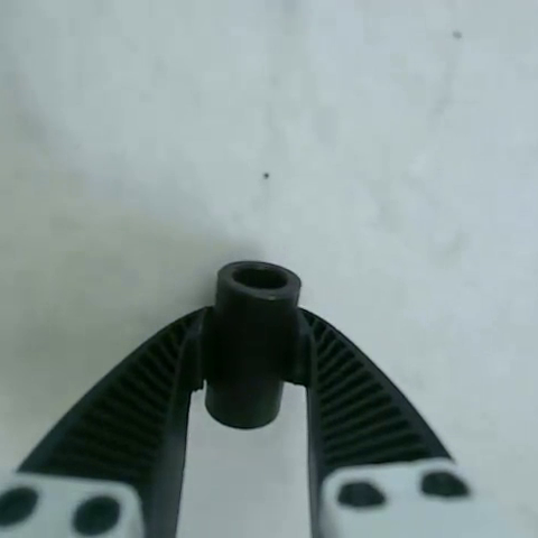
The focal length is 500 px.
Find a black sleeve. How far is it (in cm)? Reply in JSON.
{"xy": [259, 300], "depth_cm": 10.9}
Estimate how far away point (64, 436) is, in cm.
8.8
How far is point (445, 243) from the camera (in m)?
0.122
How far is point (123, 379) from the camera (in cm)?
10.0
